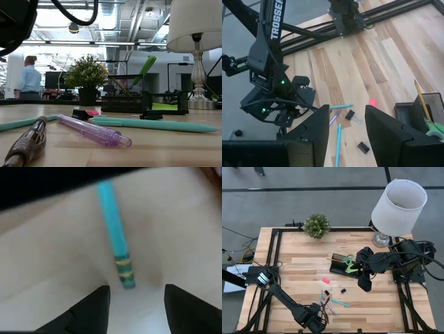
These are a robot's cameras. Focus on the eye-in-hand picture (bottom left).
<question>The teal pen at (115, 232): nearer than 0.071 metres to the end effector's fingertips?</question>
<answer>Yep.</answer>
